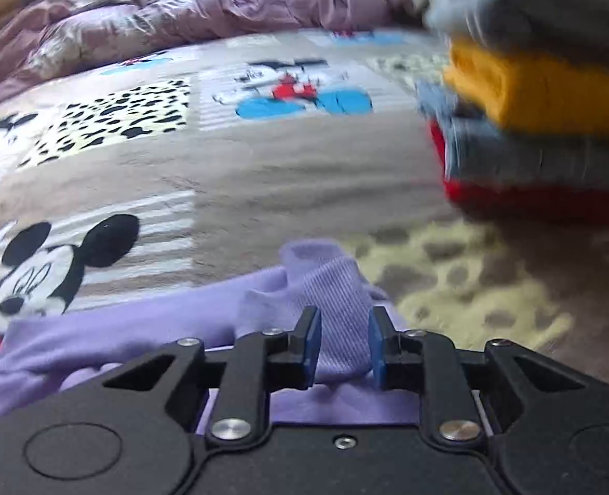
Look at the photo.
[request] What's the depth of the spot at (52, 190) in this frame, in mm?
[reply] 364
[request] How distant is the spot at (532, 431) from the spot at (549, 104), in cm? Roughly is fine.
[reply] 24
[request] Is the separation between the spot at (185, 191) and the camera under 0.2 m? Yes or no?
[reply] No.
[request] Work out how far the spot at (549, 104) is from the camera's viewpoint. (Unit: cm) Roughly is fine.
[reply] 21
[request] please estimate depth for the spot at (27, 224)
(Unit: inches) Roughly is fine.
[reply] 12
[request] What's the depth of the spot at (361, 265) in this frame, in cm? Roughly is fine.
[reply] 25
